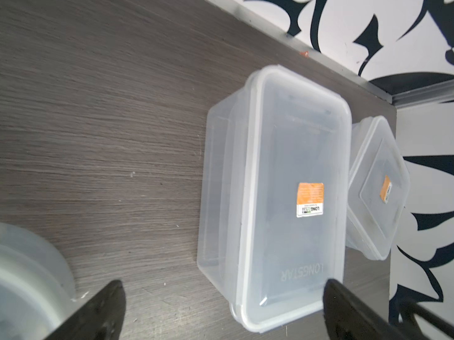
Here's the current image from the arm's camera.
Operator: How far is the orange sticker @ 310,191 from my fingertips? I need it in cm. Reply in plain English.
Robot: 14.1 centimeters away.
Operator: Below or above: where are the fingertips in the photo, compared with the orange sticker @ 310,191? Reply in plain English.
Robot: In the photo, the fingertips are below the orange sticker @ 310,191.
